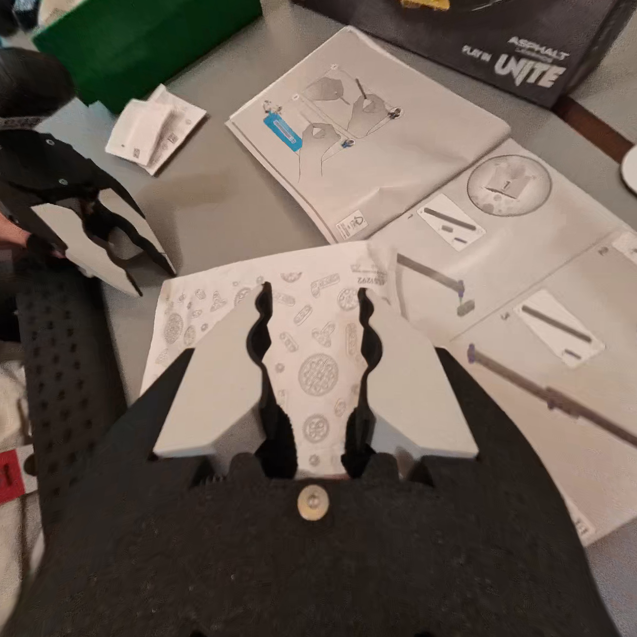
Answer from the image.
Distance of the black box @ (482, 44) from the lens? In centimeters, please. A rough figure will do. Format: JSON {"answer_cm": 25}
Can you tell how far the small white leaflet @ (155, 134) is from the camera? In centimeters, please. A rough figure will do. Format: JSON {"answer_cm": 34}
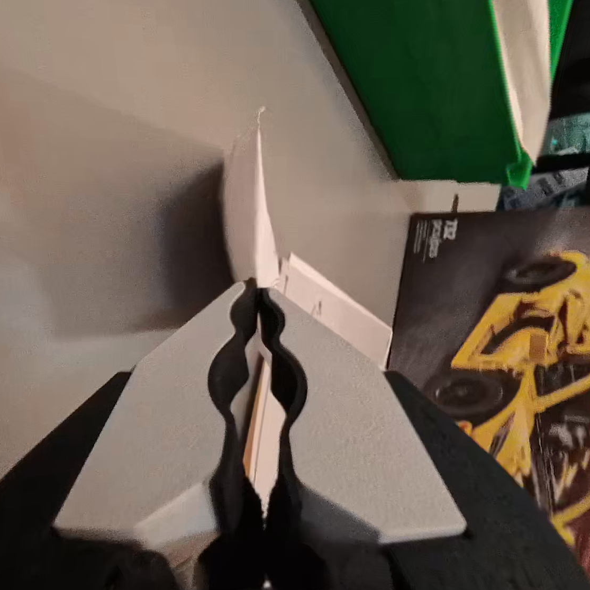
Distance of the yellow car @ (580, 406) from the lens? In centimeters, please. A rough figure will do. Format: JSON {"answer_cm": 34}
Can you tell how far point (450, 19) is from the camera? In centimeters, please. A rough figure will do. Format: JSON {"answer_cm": 26}
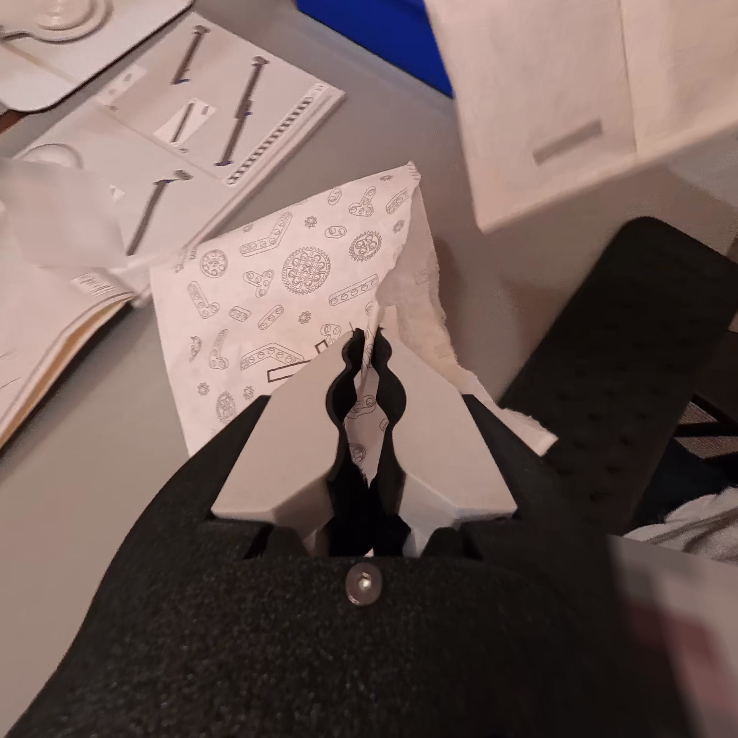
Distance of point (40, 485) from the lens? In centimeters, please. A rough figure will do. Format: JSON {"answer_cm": 21}
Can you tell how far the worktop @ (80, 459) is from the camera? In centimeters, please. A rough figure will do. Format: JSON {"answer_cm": 21}
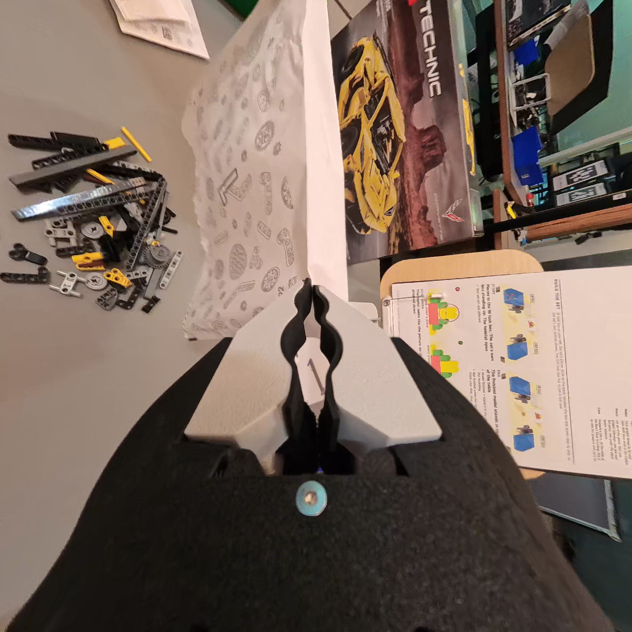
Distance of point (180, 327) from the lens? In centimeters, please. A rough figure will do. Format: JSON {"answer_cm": 35}
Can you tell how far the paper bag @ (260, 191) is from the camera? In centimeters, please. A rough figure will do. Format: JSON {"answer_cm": 18}
